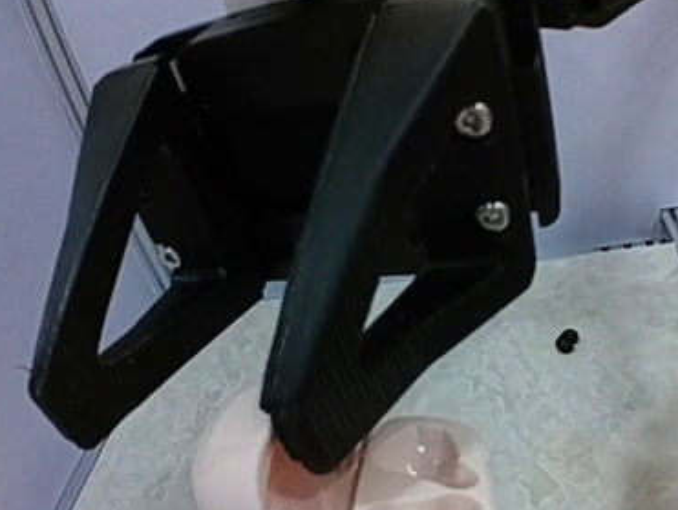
measured depth of the surface at (196, 72)	133 millimetres.
the surface at (602, 386) z-depth	551 millimetres.
viewer distance to the surface at (368, 379)	85 millimetres.
depth at the surface at (653, 410)	504 millimetres.
camera-to-surface at (497, 4) distance	111 millimetres.
depth to the surface at (116, 172)	112 millimetres.
the surface at (658, 364) depth from viewpoint	545 millimetres.
the surface at (653, 410) distance from the surface at (658, 364)	60 millimetres.
